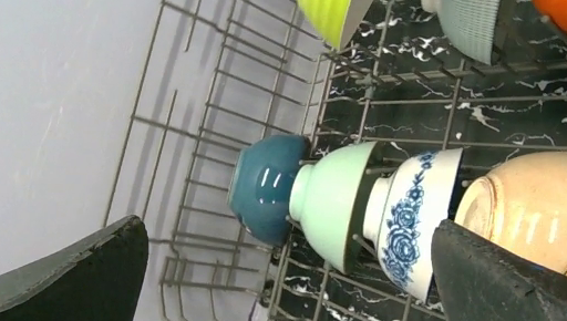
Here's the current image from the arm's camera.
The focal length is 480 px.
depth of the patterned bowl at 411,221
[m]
0.311 m
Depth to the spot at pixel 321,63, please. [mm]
606 mm
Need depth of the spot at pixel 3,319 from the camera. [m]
0.077 m
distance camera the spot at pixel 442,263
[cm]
13.8 cm
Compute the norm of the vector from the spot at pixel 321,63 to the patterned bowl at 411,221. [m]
0.338 m
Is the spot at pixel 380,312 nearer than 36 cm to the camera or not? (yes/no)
no
